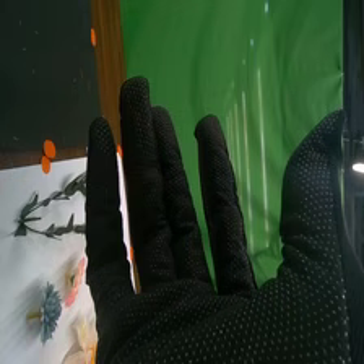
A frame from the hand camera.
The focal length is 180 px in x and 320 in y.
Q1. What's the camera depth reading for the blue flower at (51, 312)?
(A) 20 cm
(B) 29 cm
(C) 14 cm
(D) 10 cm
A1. A

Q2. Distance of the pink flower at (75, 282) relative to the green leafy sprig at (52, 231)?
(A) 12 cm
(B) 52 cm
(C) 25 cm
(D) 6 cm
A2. D

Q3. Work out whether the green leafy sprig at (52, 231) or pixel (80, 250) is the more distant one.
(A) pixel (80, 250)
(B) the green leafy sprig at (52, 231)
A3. A

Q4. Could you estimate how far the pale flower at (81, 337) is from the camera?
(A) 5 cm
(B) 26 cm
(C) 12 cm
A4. B

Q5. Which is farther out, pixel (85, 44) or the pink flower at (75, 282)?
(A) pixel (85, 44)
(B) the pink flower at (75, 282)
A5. A

